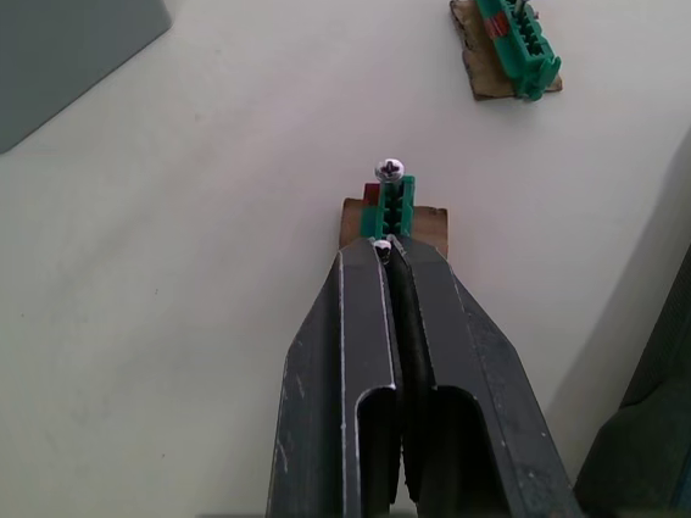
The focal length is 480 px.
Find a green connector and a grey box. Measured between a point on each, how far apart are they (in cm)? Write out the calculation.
Green connector: pixel (530, 66), depth ≈ 13.0 cm
Grey box: pixel (73, 9), depth ≈ 13.0 cm
Gap across the image ≈ 12.6 cm
Depth gap = 13.0 − 13.0 = 0.0 cm
Straight-line distance = √(gap across the image² + depth gap²) = √(12.6² + 0.0²) = 12.6 cm
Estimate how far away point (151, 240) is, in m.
0.13
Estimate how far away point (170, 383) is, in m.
0.11
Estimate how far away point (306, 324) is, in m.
0.07
